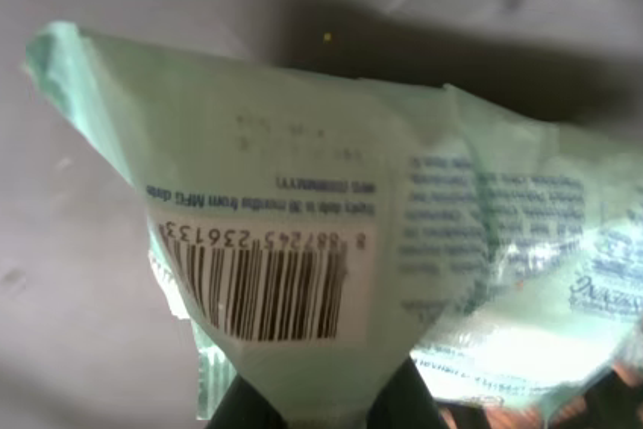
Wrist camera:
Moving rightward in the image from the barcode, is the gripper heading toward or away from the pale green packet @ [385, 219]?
toward
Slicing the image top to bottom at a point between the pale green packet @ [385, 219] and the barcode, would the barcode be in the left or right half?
left
